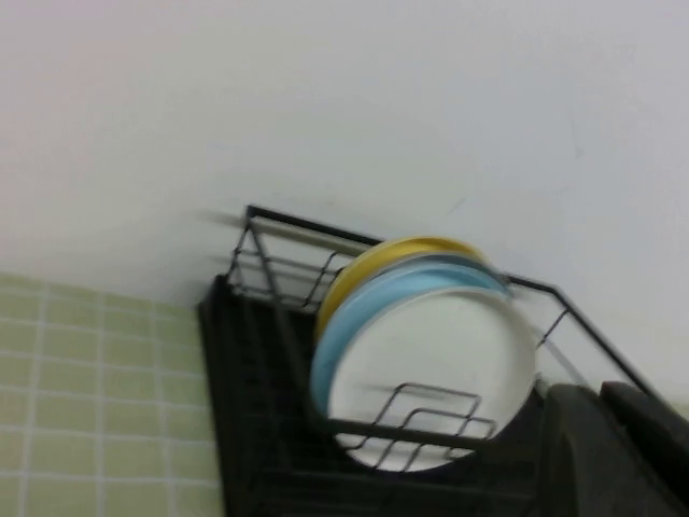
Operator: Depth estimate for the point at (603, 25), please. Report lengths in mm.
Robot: Around 667mm
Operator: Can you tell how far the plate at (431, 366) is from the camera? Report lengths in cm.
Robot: Around 59.6cm
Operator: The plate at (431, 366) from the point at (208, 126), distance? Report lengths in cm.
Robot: Around 31.8cm
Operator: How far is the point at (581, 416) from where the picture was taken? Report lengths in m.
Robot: Around 0.096m
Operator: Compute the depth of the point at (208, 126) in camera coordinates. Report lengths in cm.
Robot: Around 64.5cm
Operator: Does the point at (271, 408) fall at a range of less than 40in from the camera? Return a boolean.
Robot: True
